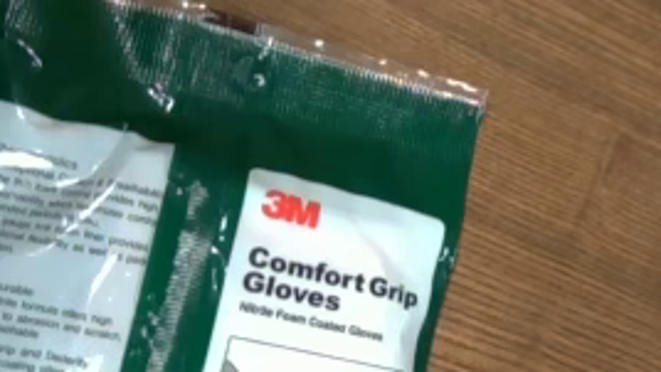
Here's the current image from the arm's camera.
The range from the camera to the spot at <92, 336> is 8.6 inches.
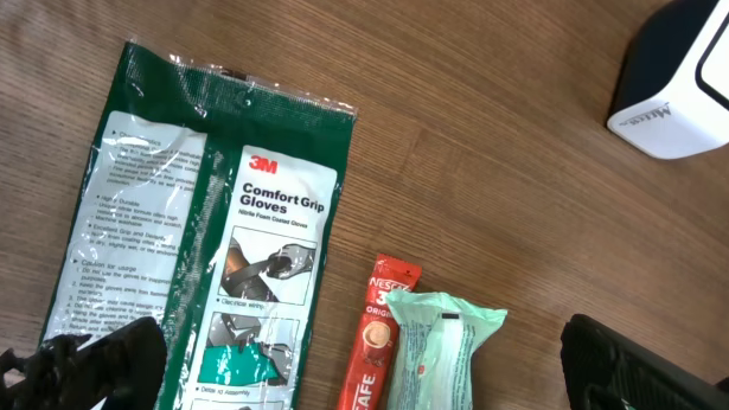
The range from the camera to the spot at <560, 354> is 12.1 inches.
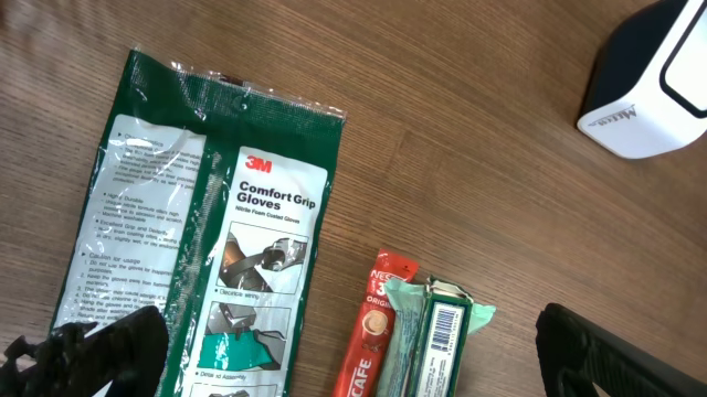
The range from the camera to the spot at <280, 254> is 8.8 inches.
